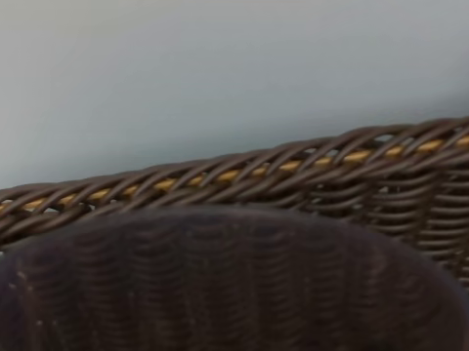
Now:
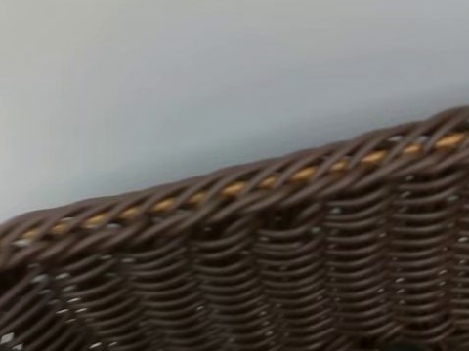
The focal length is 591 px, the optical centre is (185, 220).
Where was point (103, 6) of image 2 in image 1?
[69, 10]
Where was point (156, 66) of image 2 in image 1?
[117, 71]
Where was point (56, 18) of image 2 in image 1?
[23, 17]
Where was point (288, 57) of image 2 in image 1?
[241, 72]
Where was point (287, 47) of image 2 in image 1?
[241, 63]
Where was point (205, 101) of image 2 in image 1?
[162, 107]
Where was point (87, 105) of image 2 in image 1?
[48, 102]
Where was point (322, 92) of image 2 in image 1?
[271, 107]
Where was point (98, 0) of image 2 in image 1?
[65, 4]
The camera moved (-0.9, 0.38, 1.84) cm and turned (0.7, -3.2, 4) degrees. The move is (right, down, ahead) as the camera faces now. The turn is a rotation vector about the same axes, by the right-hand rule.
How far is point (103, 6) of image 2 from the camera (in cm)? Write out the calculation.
Match in image 1: (69, 10)
Lens distortion: small
With the camera's turn undone = (69, 10) rotated by (-0.7, 3.2, -4) degrees = (89, 27)
Parallax in y = 27 - 6 = 21 px
Pixels from centre = 27 - 220 = -193 px
Depth = (focal length * move down - pixels from centre * move ahead) / parallax = (591 * 0.38 - (-193) * 1.84) / 21 = (224.58 - (-355.12)) / 21 = 579.7 / 21 = 27.6 cm
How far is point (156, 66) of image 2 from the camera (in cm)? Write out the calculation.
Match in image 1: (117, 71)
Lens distortion: small
With the camera's turn undone = (117, 71) rotated by (-0.7, 3.2, -4) degrees = (141, 83)
Parallax in y = 83 - 66 = 17 px
Pixels from centre = 83 - 220 = -137 px
Depth = (focal length * move down - pixels from centre * move ahead) / parallax = (591 * 0.38 - (-137) * 1.84) / 17 = (224.58 - (-252.08)) / 17 = 476.66 / 17 = 28.0 cm
